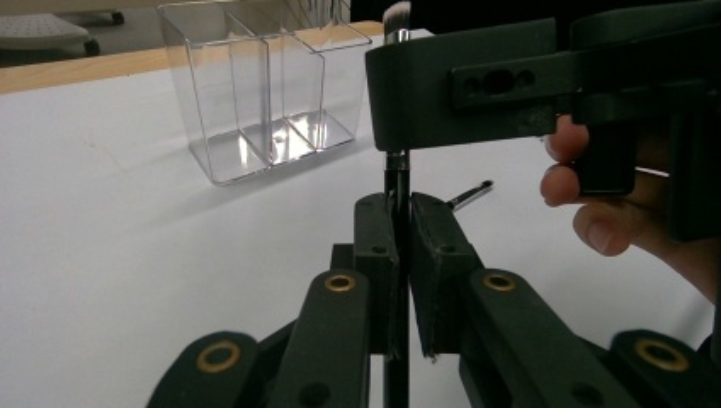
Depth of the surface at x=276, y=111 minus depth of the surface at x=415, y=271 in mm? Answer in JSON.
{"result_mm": 163}
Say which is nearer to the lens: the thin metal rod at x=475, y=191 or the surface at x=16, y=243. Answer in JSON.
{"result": "surface at x=16, y=243"}
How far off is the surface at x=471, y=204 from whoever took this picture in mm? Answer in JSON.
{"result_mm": 285}
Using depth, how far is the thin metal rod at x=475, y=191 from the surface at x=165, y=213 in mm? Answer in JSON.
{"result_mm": 223}
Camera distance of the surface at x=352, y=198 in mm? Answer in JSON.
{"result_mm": 272}
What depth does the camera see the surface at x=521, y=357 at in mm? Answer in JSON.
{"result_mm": 52}
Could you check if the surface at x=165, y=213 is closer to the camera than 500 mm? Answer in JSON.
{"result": true}
